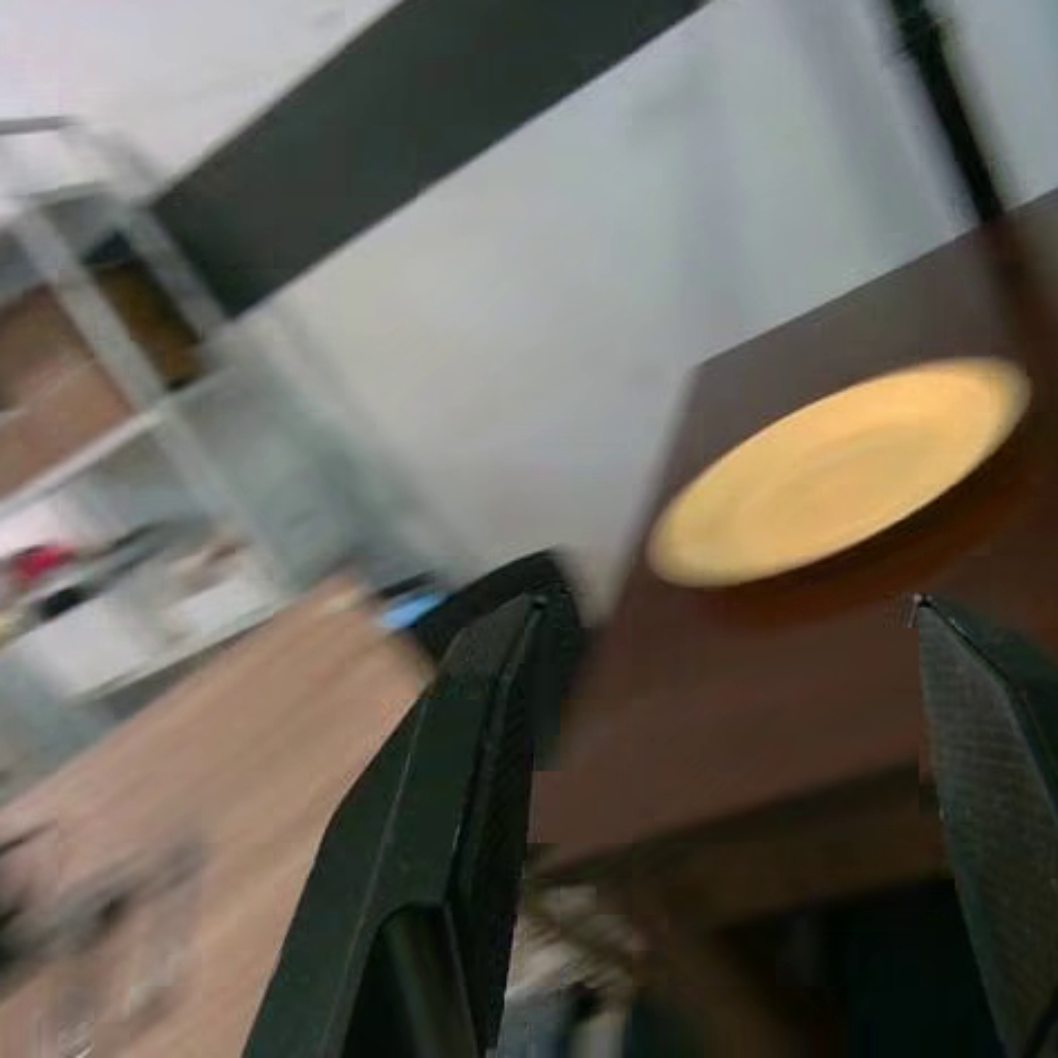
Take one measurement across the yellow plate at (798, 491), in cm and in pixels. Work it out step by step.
Real size ≈ 23.3 cm
Edge pixels: (653, 564), (1024, 378)
Size in the image = √((1024 − 653)² + (564 − 378)²) = 415 px
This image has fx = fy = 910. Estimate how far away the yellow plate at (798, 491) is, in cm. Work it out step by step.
Distance = focal length × real size ÷ size in the image = 910 × 23.3 ÷ 415 = 51.1 cm
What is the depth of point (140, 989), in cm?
41.3
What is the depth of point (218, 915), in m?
0.435
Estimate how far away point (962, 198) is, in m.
0.942
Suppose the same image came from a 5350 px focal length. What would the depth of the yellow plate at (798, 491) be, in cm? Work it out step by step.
Distance = focal length × real size ÷ size in the image = 5350 × 23.3 ÷ 415 = 300.4 cm
